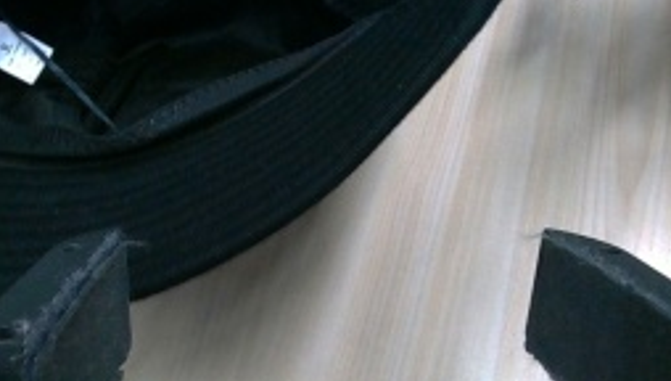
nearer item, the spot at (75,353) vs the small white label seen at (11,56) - the spot at (75,353)
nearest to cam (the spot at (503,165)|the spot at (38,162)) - the spot at (38,162)
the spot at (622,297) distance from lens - 8 centimetres
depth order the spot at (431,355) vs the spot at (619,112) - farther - the spot at (619,112)
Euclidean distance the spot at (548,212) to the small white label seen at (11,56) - 24 centimetres
